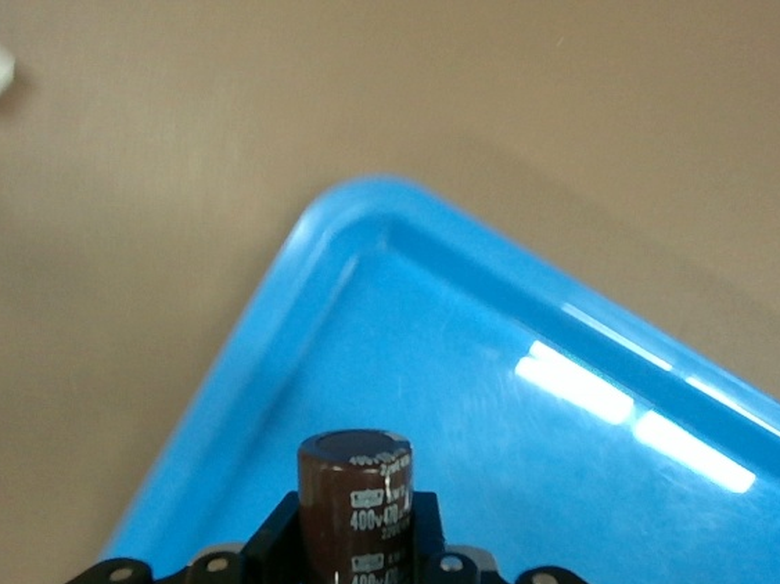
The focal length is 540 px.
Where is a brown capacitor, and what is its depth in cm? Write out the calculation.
Location: (355, 530)
Edge pixels: (301, 535), (412, 534)
Size in the image = √((412 − 301)² + (535 − 534)²) = 111 px
Real size ≈ 2.7 cm
Depth = focal length × real size ÷ size in the image = 540 × 2.7 ÷ 111 = 13.1 cm
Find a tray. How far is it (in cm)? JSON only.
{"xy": [248, 361], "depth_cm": 21.5}
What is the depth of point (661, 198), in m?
0.245
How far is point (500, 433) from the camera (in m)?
0.245
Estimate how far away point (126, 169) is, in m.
0.245
